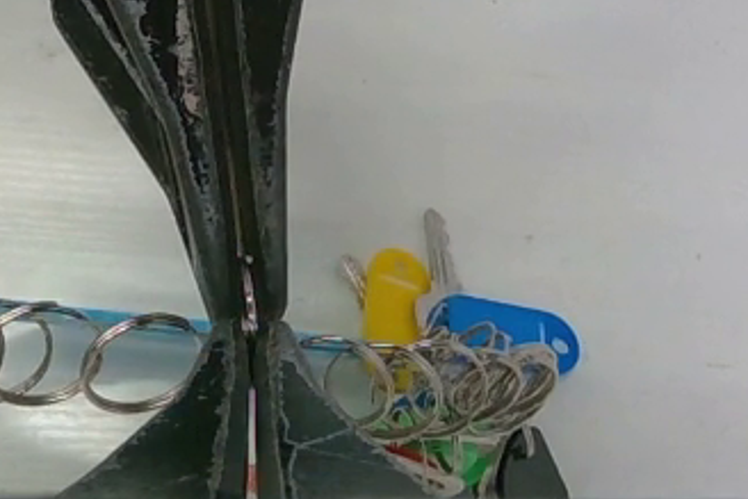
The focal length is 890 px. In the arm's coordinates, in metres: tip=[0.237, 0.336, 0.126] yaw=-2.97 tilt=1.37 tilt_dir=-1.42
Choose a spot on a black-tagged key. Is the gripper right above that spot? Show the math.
Black-tagged key: pixel (527, 475)
Spot straight below the gripper: (226, 488)
Offset right in the image ≈ 0.087 m
Offset up in the image ≈ 0.002 m
Image right, in the arm's axes = (cos(yaw), sin(yaw)) = (cos(-2.97), sin(-2.97)) = (-0.985, -0.171)
Image up, in the arm's axes = (-sin(yaw), cos(yaw)) = (0.171, -0.985)
Move = offset right · image right + offset up · image up = 0.087 · (-0.985, -0.171) + 0.002 · (0.171, -0.985) = (-0.085, -0.017) m
New position = tip + move = (0.237, 0.336) + (-0.085, -0.017) = (0.152, 0.319) m
Distance to move = √((-0.085)² + (-0.017)²) = 0.087 m
Lined up (within 0.02 m)? 0.087 ≥ 0.02, so no
